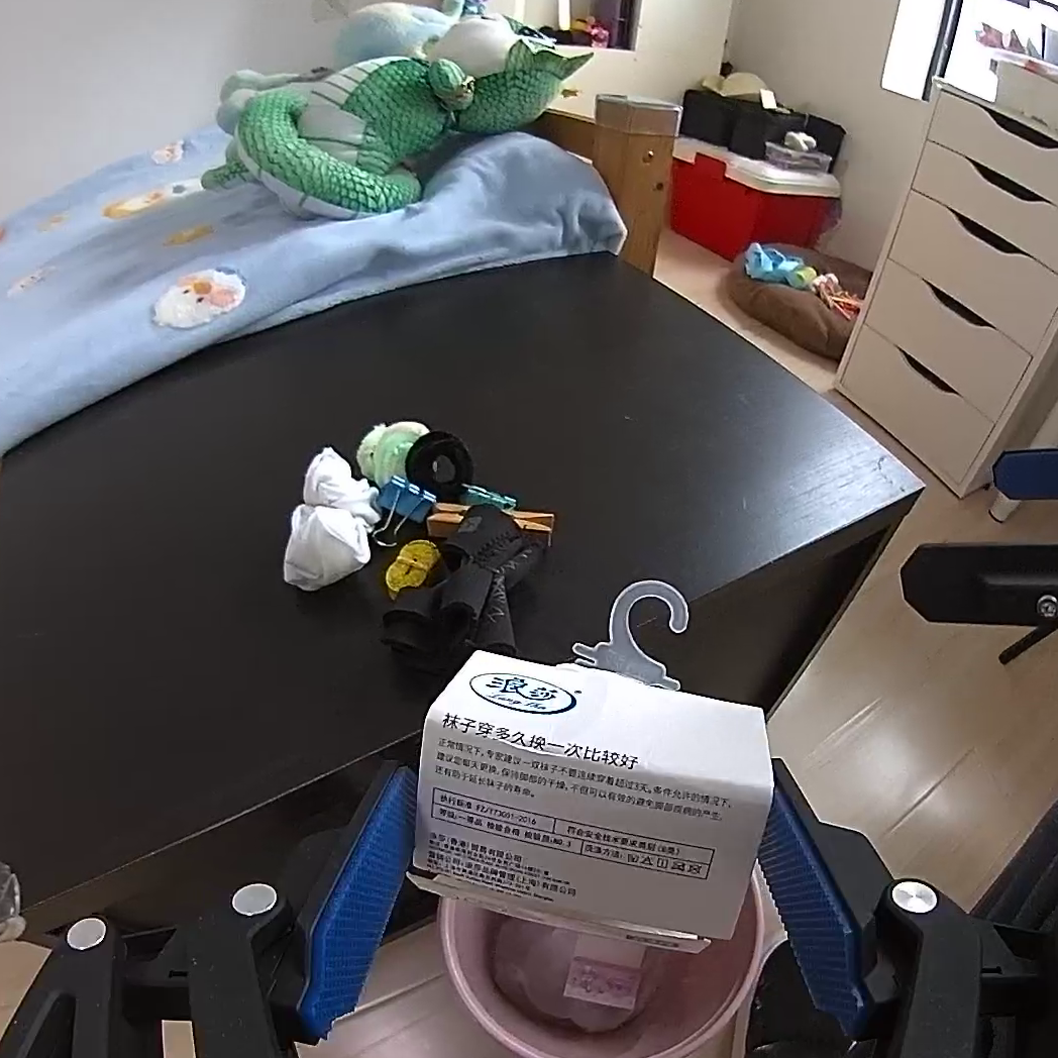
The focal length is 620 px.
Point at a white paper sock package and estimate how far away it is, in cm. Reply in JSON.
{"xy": [578, 791], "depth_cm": 10.5}
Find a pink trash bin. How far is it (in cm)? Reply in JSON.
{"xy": [697, 982], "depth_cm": 42.0}
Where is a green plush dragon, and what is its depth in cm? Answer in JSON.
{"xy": [332, 144], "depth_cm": 42.5}
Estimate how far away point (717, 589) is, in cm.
29.7
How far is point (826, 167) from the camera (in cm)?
124.5
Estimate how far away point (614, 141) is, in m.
0.468
